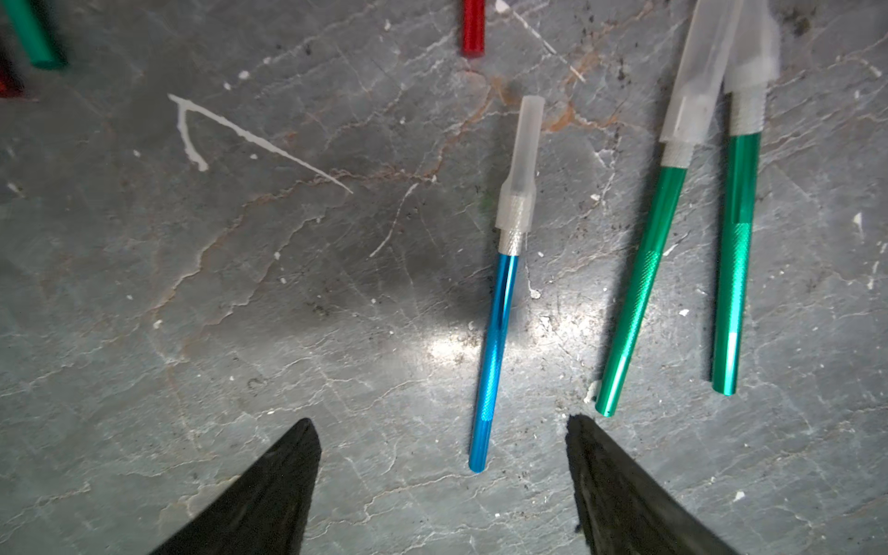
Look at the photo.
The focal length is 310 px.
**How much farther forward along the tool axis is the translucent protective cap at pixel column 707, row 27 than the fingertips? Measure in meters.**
About 0.052 m

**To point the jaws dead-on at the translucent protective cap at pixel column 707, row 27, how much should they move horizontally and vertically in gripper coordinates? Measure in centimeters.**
Right 8.0 cm / up 10.6 cm

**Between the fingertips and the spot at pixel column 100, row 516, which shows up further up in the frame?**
The fingertips

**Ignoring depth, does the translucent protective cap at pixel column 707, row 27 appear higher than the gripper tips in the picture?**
Yes

